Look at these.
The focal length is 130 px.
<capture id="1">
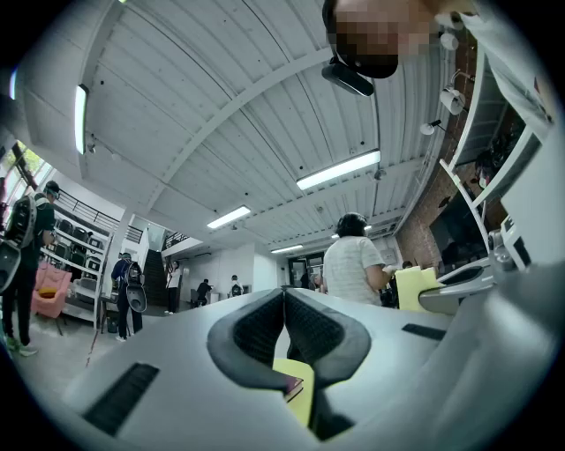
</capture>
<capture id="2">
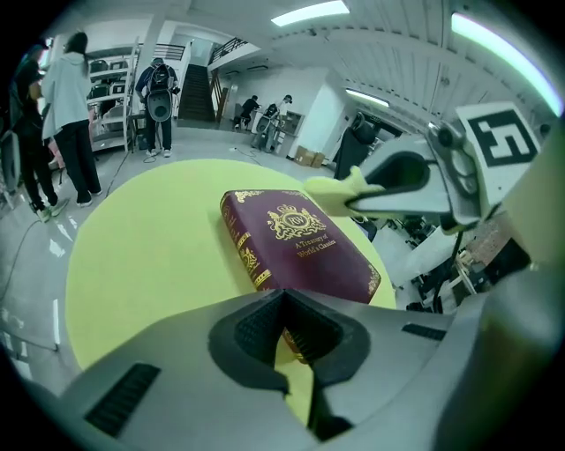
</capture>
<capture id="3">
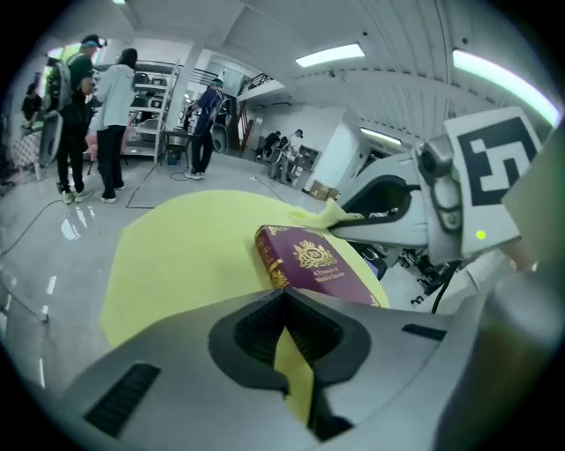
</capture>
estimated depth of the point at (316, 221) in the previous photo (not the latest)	0.2 m.
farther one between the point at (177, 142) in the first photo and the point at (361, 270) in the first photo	The point at (177, 142) in the first photo.
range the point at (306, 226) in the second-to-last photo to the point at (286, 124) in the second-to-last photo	4.0 m.
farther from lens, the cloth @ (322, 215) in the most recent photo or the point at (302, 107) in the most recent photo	The point at (302, 107) in the most recent photo.
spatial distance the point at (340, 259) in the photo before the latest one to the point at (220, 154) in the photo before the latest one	2.8 m.
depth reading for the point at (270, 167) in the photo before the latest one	2.6 m.
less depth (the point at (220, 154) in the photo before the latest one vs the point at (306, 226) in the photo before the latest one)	The point at (306, 226) in the photo before the latest one.
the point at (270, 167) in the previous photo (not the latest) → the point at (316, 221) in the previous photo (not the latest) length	2.7 m.
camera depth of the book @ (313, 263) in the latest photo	0.2 m.
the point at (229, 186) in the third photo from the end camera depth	2.2 m.
